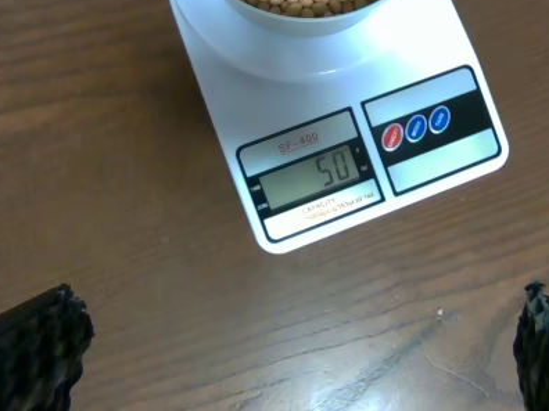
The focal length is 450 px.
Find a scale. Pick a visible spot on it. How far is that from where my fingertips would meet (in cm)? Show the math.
Where the fingertips would meet: pixel (302, 322), depth ~ 9.5 cm
Scale: pixel (222, 100), depth ~ 24.4 cm
Ahead = object depth - fingertip depth = 24.4 - 9.5 = 14.9 cm
Right of the fingertips ~ -4.5 cm
Down from the fingertips ~ -6.8 cm
Straight-line distance = sqrt(ahead**2 + right**2 + down**2) = sqrt(14.9**2 + (-4.5)**2 + (-6.8)**2) = 17.0 cm
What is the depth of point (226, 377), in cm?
24.7
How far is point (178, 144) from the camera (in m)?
0.261
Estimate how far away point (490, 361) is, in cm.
25.9
